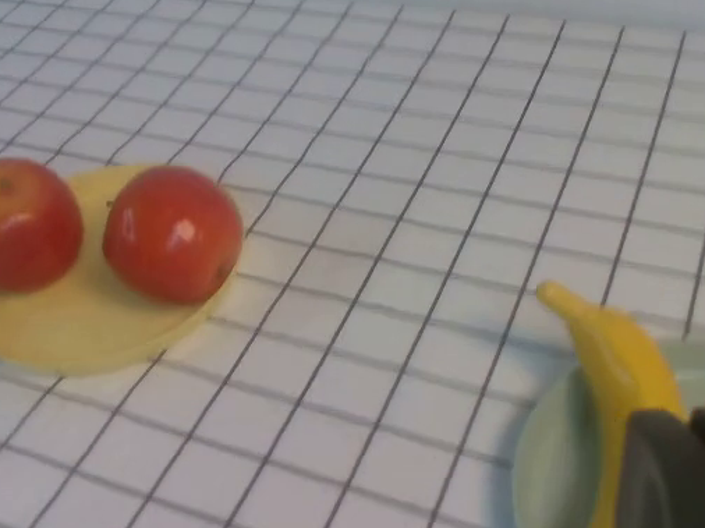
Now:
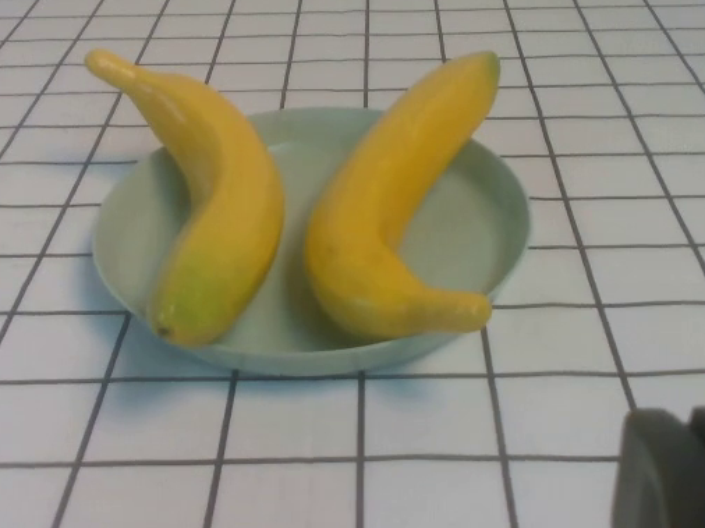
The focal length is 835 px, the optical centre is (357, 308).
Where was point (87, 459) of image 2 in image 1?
out of view
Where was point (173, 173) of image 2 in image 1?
[586, 387]
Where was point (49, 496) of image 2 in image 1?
out of view
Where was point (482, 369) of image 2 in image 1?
out of view
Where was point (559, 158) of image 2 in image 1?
out of view
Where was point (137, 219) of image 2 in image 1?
[547, 435]
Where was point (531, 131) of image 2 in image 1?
out of view
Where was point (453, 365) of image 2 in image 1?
out of view
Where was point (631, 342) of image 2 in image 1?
out of view
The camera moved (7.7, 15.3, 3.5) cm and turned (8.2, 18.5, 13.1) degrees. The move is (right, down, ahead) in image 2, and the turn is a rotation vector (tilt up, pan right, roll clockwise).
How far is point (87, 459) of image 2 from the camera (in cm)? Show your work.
Same point in image 1: out of view, so can't triangulate
Depth by eye ≈ 28.2 cm
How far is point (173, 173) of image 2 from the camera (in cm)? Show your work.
Same point in image 1: (586, 387)
Lens distortion: small
Corrected for the turn = (586, 387) rotated by (-8.2, -18.5, -13.1) degrees = (340, 482)
Parallax in y = 482 − 173 = 309 px
Pixels from centre = 482 − 308 = 174 px
Depth = (focal length × move down − pixels from centre × move ahead) ÷ parallax = (835 × 15.3 − 174 × 3.5) ÷ 309 = (12775.5 − 609) ÷ 309 = 12166.5 ÷ 309 = 39.4 cm
